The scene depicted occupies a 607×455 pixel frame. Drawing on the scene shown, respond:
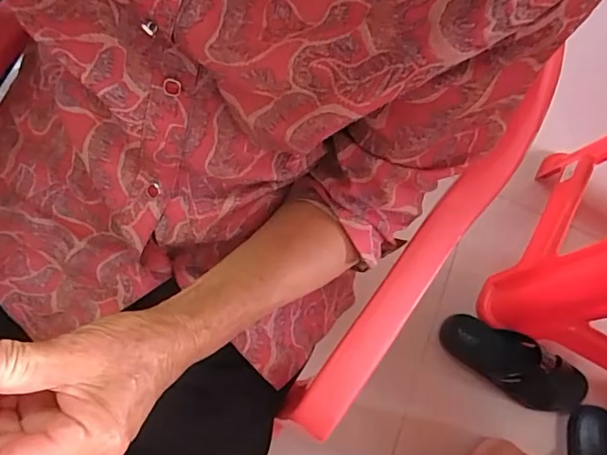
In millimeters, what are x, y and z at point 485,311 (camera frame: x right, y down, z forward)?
(320, 148, 898)

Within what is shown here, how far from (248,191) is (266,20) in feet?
0.507

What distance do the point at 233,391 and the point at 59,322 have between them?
0.167 m

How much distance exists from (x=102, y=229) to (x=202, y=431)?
190 millimetres

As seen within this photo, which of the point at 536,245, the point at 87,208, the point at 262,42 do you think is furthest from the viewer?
the point at 536,245

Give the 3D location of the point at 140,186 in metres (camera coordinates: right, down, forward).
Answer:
(-0.121, -0.030, 0.368)

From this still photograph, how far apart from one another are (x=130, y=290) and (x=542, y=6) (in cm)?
35.4

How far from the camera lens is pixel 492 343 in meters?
0.853

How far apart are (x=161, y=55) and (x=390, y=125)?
157 mm

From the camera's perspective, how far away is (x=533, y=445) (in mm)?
865

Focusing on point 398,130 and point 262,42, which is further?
point 398,130

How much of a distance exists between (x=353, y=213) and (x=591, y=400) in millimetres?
775

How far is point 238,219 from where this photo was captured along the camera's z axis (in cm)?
39.8

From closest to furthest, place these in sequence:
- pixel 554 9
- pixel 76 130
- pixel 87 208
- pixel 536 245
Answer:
pixel 554 9, pixel 76 130, pixel 87 208, pixel 536 245

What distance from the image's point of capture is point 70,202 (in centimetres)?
40.8

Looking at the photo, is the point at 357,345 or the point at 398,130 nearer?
the point at 398,130

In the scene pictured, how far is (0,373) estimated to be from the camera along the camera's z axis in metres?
0.224

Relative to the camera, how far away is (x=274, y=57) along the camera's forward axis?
0.938 ft

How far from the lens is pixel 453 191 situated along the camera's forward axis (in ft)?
1.352

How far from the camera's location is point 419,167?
353mm

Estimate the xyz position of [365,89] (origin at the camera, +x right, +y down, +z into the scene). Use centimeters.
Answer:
(3.3, -7.3, 26.7)

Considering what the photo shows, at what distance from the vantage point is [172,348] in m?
0.279

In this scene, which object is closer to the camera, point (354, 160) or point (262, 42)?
point (262, 42)
